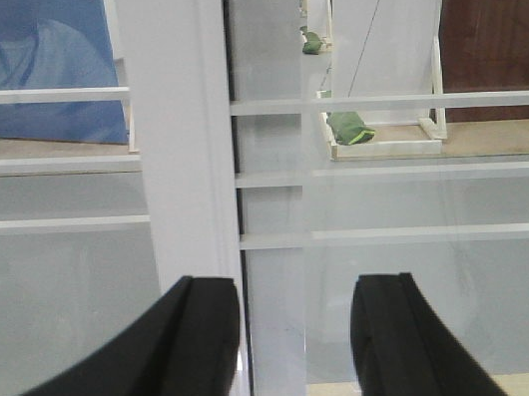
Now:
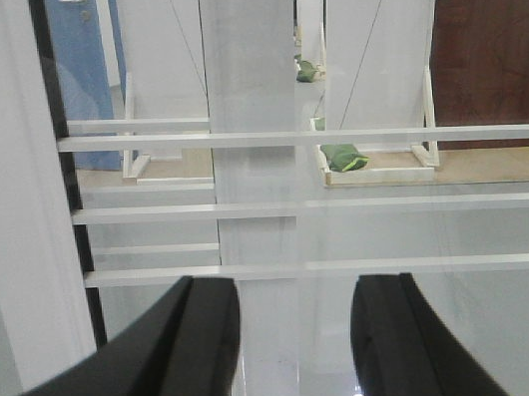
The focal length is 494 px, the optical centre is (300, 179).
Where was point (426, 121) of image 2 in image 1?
[434, 89]
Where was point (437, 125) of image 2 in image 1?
[445, 92]
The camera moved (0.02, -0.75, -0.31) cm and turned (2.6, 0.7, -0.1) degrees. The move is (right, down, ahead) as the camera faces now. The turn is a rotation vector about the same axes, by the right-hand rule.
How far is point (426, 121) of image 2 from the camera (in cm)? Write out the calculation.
In image 1: (434, 89)
Lens distortion: small
With the camera's turn undone = (434, 89) rotated by (-2.6, -0.7, 0.1) degrees = (427, 112)
Disparity in y = 112 - 121 = -9 px, too small to triangulate
Depth ~ 46.0 cm
